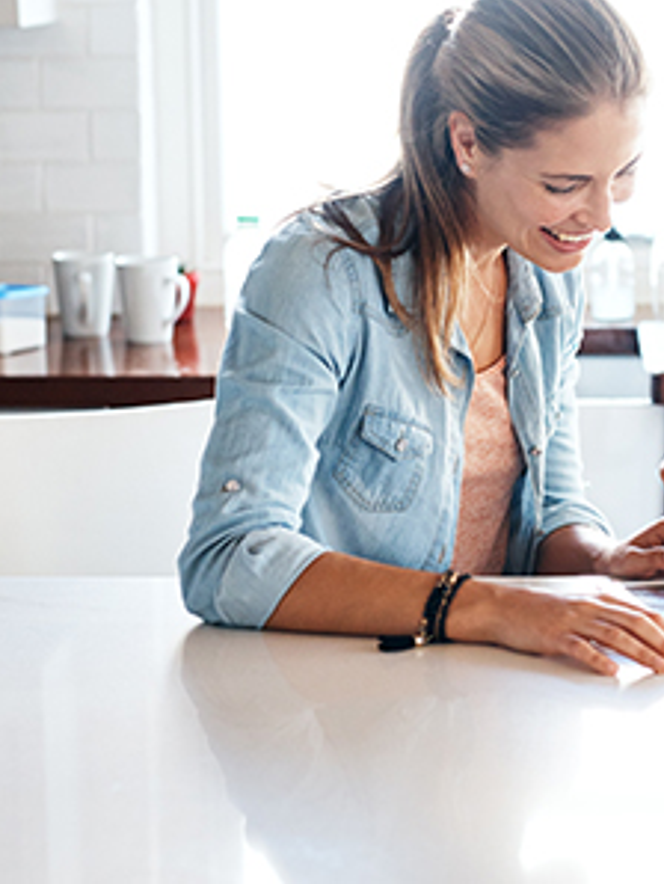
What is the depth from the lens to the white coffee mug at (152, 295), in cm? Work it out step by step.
Opposite edges: (152, 256), (152, 344)
Actual size parallel to the image plane ≈ 15.8 cm
Apparent size = 344 − 256 = 88 px
Focal length ≈ 1630 px
Distance from the camera = focal length × actual size / apparent size = 1630 × 15.8 / 88 = 292.7 cm
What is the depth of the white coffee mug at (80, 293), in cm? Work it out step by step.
Opposite edges: (82, 251), (82, 337)
Actual size parallel to the image plane ≈ 15.7 cm
Apparent size = 337 − 251 = 86 px
Distance from the camera = focal length × actual size / apparent size = 1630 × 15.7 / 86 = 297.6 cm
